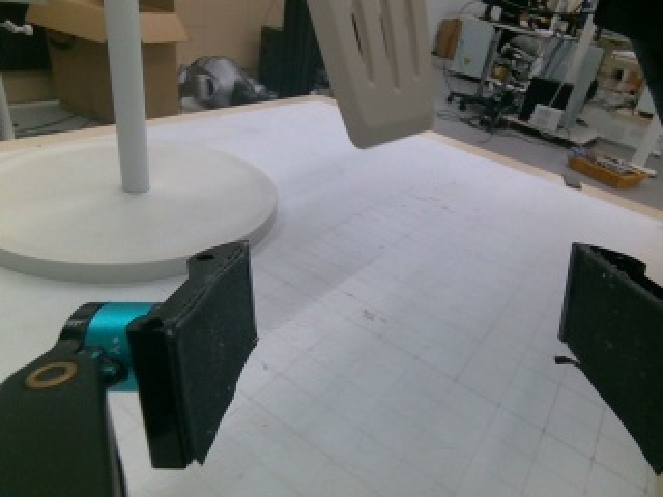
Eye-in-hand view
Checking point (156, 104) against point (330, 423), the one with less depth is point (330, 423).
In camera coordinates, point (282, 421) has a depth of 20.2 centimetres.
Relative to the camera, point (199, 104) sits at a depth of 241.2 centimetres.
